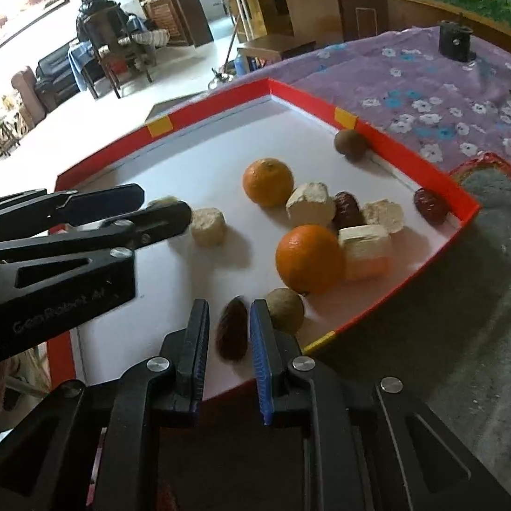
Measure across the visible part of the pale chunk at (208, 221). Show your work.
True span ≈ 2.5 cm
Endpoints: (208, 207), (208, 247)
Span in the image = 247 - 207 = 40 px
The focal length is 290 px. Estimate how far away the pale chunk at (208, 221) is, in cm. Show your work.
Depth = focal length * true span / span in the image = 290 * 2.5 / 40 = 18.1 cm
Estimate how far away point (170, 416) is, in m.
0.065
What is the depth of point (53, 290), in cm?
6.8
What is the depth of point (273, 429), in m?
0.117
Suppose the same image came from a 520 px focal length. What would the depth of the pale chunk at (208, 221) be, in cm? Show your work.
Depth = focal length * true span / span in the image = 520 * 2.5 / 40 = 32.5 cm
